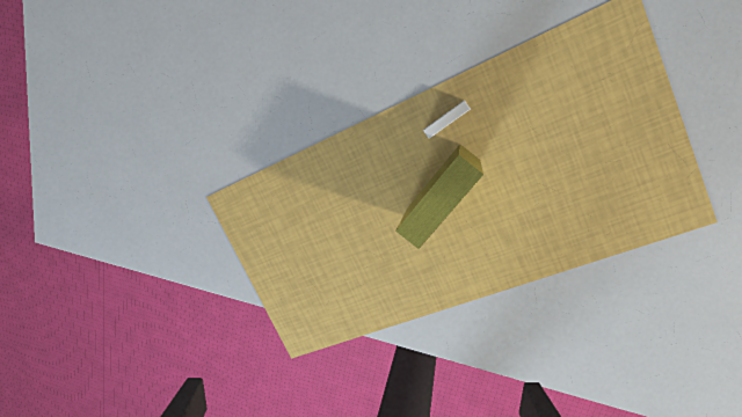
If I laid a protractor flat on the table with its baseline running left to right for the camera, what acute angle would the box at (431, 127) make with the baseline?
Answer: 37°
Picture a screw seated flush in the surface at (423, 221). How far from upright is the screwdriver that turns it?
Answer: 0°
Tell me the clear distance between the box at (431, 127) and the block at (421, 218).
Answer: 1.0in
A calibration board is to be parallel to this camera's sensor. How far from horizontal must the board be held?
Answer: 19°
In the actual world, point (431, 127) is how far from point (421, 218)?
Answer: 4.4in
